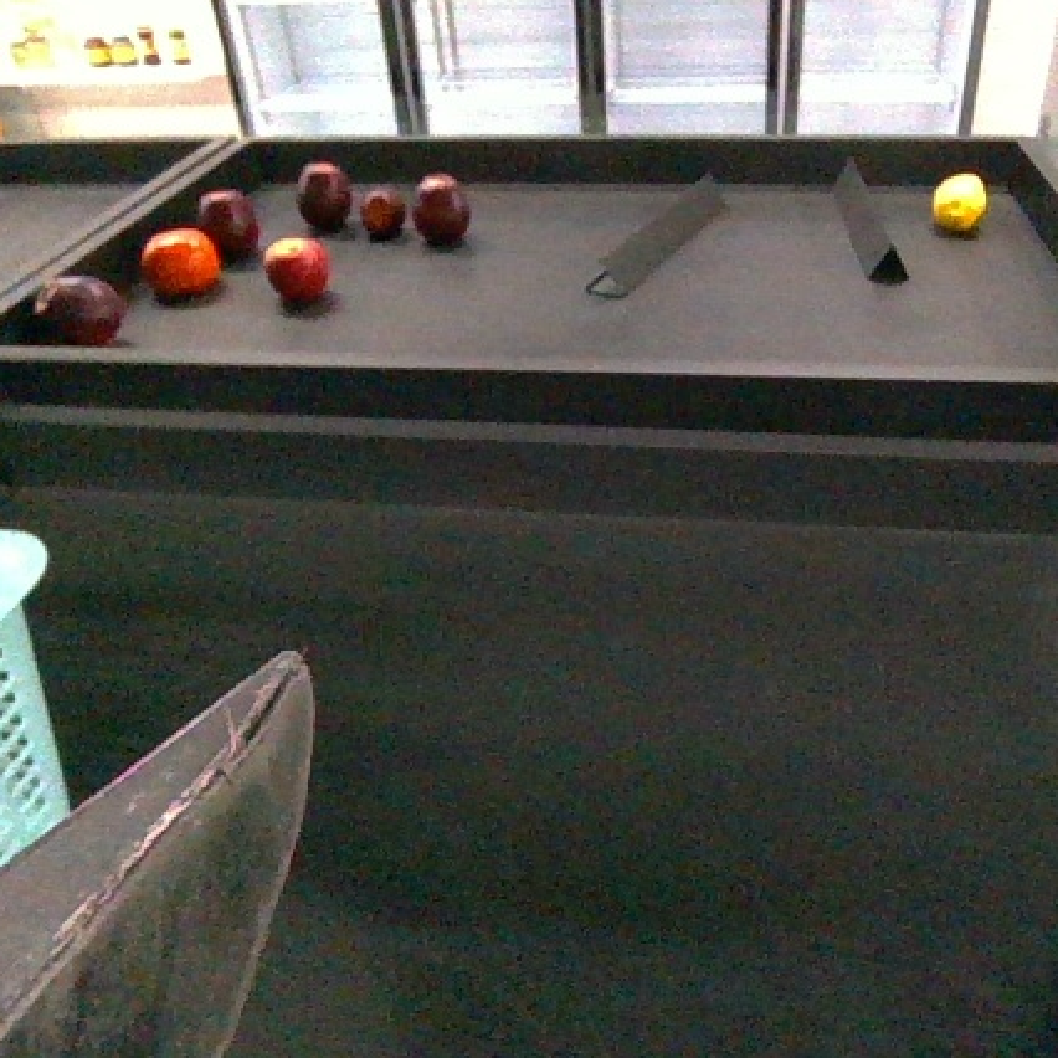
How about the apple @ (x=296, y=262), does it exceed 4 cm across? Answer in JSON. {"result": true}
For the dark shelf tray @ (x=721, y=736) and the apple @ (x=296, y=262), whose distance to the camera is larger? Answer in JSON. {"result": "apple"}
